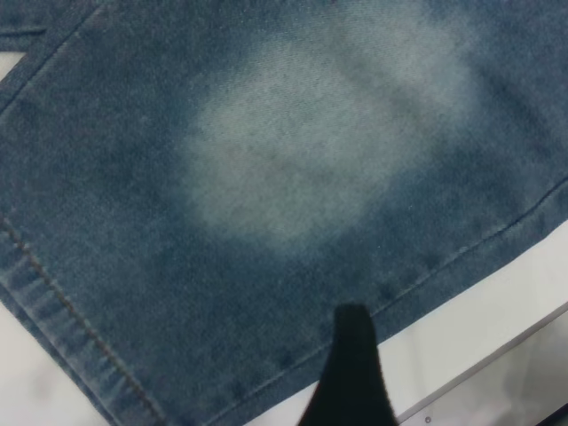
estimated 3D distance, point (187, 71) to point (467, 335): 19.3 cm.
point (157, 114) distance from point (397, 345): 16.6 cm.
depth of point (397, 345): 28.2 cm.
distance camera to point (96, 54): 25.1 cm.
